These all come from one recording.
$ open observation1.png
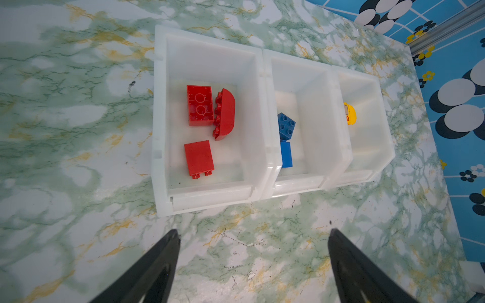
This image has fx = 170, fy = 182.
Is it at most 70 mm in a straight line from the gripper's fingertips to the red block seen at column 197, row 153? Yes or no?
No
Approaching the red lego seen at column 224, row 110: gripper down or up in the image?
Up
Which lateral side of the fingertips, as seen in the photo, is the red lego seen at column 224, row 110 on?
Left
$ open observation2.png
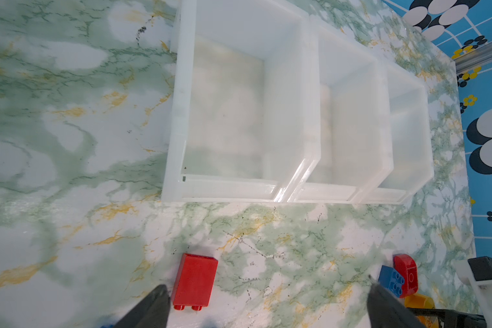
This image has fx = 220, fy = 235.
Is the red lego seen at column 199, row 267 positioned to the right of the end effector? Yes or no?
No
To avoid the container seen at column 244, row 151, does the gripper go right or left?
Right
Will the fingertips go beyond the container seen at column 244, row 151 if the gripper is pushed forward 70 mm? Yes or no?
No
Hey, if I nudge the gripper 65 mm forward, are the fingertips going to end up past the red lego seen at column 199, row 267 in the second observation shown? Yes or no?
No
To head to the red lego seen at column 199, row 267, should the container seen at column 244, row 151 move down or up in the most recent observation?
Down
